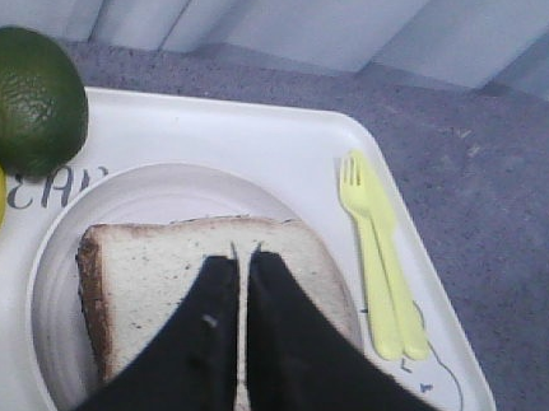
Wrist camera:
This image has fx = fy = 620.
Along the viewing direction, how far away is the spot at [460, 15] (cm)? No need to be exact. The range from the camera to the spot at [460, 15] is 59 cm.
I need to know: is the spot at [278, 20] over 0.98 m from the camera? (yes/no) No
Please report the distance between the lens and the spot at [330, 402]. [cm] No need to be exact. Measured from the camera, the spot at [330, 402] is 7 cm away.
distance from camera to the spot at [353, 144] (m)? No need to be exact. The spot at [353, 144] appears at a camera distance of 0.50 m.
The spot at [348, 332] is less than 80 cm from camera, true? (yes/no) Yes
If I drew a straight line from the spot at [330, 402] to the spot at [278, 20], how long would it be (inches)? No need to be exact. The vector from the spot at [330, 402] to the spot at [278, 20] has a length of 20 in.
